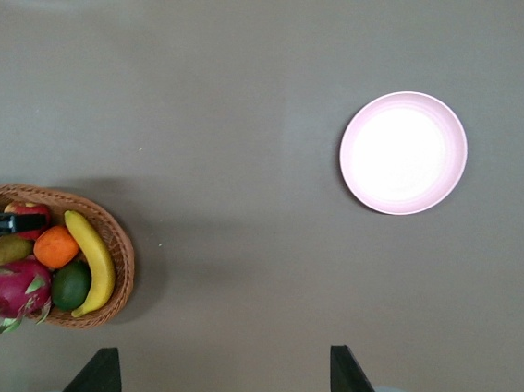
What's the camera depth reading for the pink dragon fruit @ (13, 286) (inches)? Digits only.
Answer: 23.8
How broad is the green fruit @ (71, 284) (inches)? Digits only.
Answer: 2.6
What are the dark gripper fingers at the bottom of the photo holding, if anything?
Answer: They aren't holding anything; the space between them is empty.
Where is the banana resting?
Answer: The banana is in the woven basket with the other fruit.
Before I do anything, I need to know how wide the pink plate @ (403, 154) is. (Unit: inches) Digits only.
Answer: 7.9
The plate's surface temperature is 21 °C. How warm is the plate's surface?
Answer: 21 °C
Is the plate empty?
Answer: Yes, there is nothing on the plate.
